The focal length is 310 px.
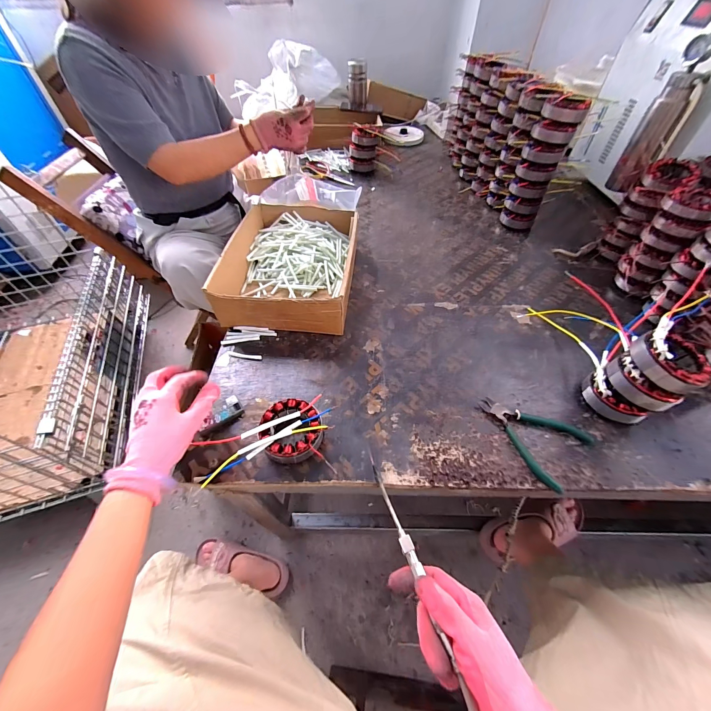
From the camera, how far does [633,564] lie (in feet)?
2.630

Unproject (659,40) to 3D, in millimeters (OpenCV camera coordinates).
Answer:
(687, -712, 692)

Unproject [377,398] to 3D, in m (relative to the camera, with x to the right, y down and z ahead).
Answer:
(0.035, 0.069, 0.494)

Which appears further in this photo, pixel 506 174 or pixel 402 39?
pixel 402 39

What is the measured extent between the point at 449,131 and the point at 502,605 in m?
1.475

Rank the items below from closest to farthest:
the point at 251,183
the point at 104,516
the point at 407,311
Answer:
the point at 104,516, the point at 407,311, the point at 251,183

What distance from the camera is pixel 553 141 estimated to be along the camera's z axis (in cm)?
66.1

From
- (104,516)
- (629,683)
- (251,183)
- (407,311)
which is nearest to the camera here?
(104,516)

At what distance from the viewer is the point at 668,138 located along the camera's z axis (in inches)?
25.08

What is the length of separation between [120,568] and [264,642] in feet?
0.923

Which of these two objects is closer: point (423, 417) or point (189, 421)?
point (189, 421)

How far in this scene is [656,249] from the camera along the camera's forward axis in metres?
0.586

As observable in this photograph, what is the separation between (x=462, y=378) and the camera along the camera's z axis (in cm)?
52.4

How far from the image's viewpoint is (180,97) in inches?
29.36

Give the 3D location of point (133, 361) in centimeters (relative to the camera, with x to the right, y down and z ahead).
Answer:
(-77.3, 2.1, 106.3)

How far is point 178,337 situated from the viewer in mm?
1289

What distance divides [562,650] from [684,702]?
121mm

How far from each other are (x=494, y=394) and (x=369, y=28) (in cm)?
180.3

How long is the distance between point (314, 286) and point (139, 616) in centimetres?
58.3

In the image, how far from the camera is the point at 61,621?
0.248 metres

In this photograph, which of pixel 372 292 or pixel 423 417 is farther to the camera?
pixel 372 292

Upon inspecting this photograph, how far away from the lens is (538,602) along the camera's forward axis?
0.517m

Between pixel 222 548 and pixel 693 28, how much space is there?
1573mm
